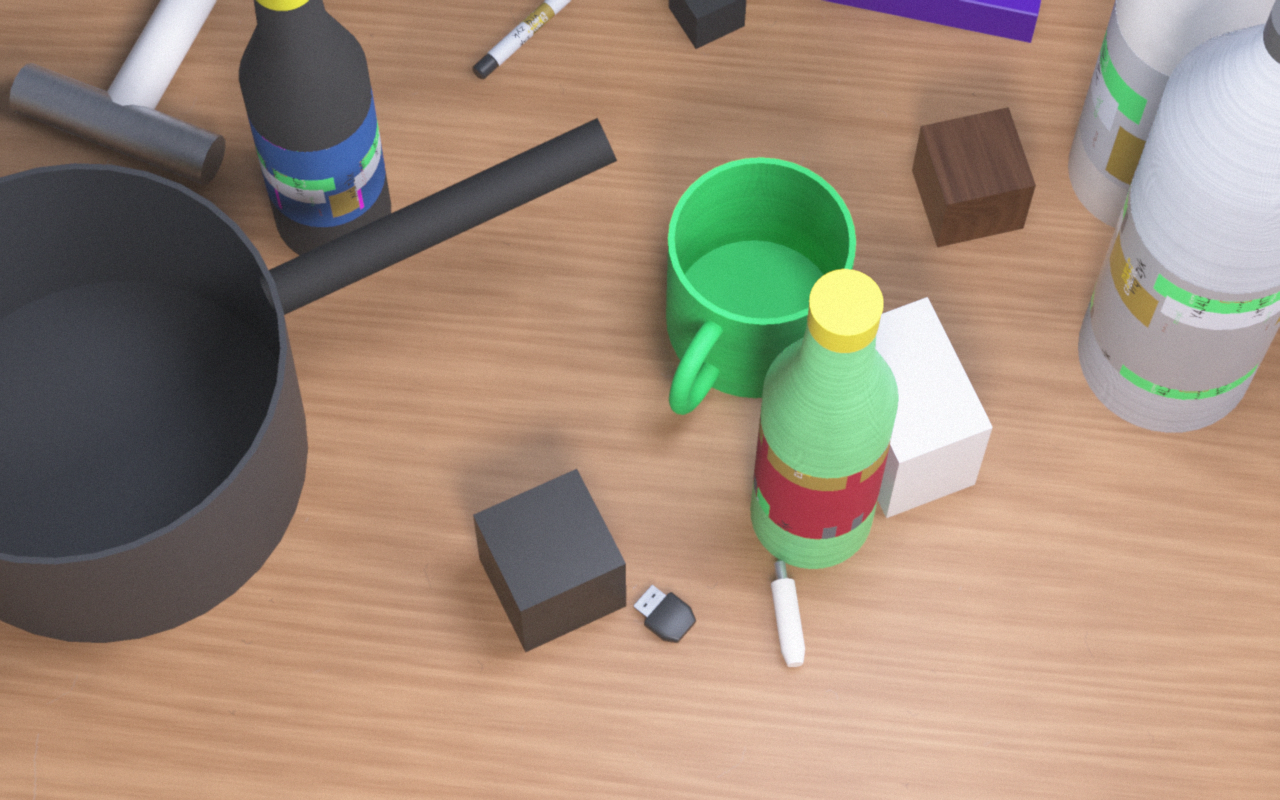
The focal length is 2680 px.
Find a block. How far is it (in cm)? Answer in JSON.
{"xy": [928, 412], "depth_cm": 125.0}
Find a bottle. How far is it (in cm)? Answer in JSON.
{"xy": [825, 429], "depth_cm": 115.4}
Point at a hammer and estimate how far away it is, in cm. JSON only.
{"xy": [131, 99], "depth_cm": 137.0}
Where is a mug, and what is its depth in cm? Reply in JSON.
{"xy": [747, 268], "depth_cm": 135.5}
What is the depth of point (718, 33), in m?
1.41
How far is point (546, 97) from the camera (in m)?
1.40
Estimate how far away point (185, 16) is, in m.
1.39
